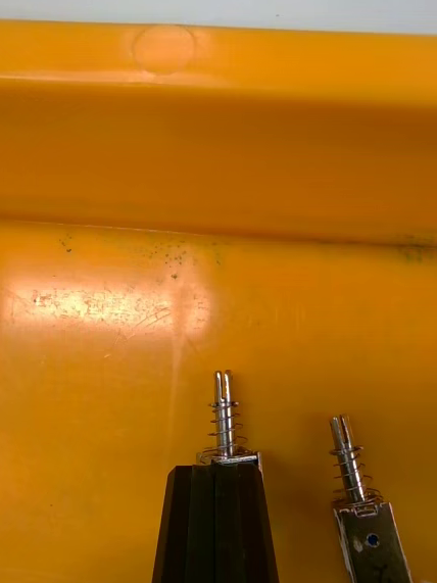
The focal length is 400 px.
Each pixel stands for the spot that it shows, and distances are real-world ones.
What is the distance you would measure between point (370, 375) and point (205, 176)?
0.08m

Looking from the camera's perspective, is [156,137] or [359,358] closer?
[156,137]

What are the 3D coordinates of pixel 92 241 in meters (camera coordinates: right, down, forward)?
(-0.044, -0.017, 0.139)

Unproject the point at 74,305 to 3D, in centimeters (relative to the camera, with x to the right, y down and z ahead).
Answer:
(-4.8, 0.5, 13.4)

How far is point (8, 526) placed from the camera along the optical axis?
0.12 m

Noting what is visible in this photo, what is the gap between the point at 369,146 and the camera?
0.274ft

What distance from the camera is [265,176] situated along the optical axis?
98 millimetres

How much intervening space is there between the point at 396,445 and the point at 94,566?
97mm

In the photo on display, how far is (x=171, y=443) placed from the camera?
0.405ft

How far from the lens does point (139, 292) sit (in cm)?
13.4

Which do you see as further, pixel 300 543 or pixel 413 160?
pixel 300 543

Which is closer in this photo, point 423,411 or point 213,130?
point 213,130

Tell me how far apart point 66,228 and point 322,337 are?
0.10 meters

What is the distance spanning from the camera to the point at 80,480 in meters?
0.12

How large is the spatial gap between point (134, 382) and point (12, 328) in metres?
0.05

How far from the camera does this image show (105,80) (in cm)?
7.5

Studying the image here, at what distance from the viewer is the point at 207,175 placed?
100 mm

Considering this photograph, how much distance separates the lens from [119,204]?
4.82 inches

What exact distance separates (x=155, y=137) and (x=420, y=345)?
10.0 centimetres

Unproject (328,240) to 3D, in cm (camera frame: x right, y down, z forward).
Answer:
(3.6, -1.7, 13.3)

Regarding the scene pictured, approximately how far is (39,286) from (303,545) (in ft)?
0.38
